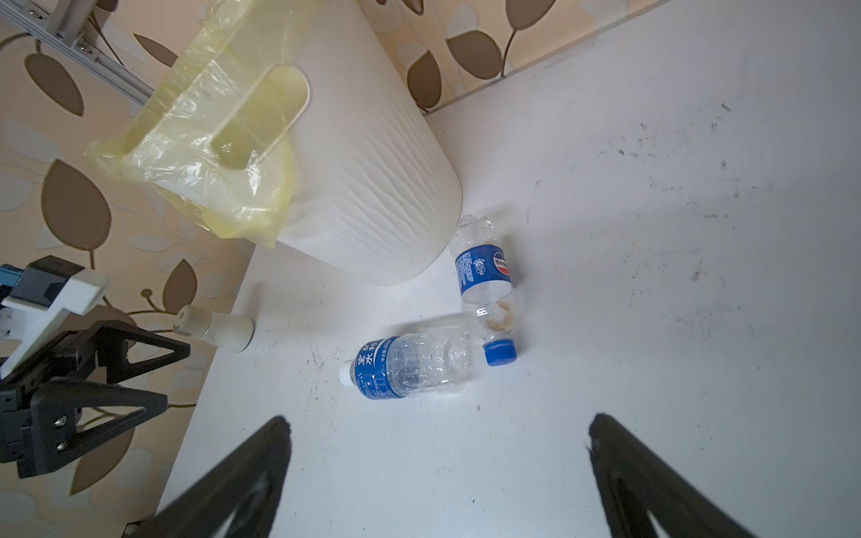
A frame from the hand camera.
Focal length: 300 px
<question>How far should the end effector advance along its axis to be level with the blue cap located at 500,353? Report lengths in mm.</question>
<answer>163</answer>
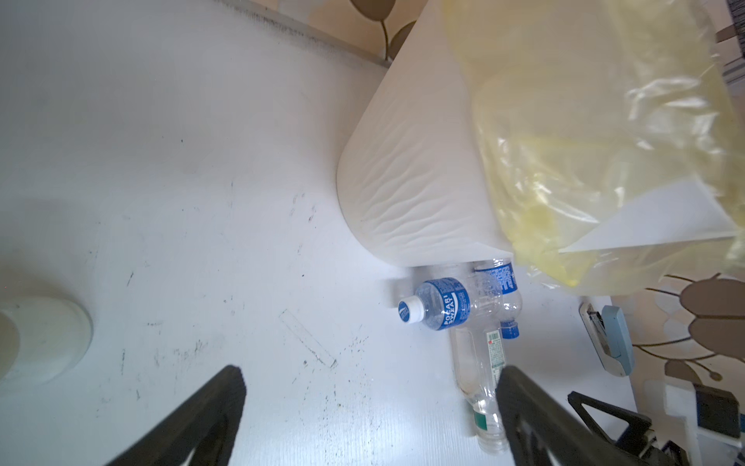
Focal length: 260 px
<question>How far should the end effector advance along its axis to be level with the bottle located at 446,299? Report lengths in mm.</question>
<answer>195</answer>
